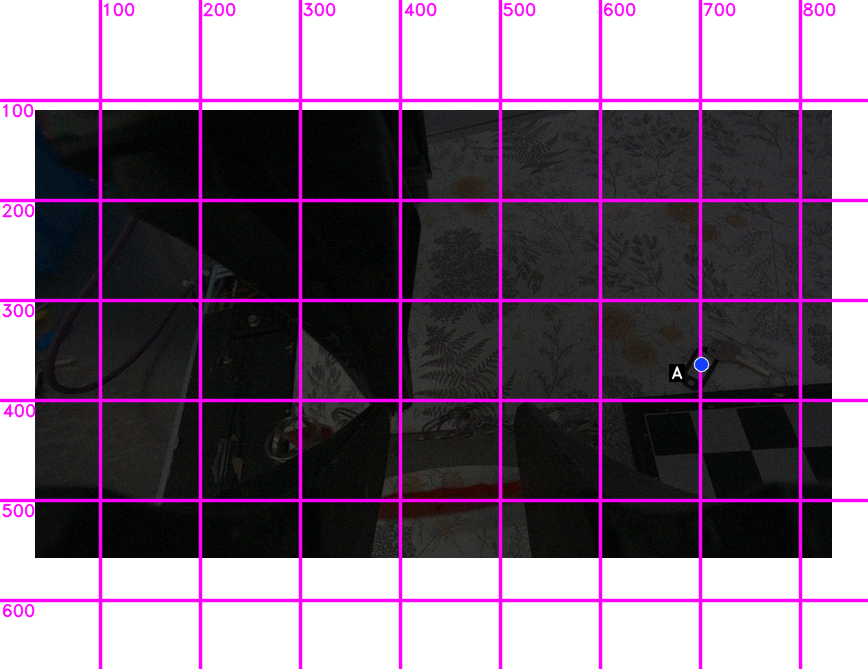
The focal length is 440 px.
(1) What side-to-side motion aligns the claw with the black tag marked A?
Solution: Right 22.6 cm.
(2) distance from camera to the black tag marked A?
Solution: About 39.7 cm.
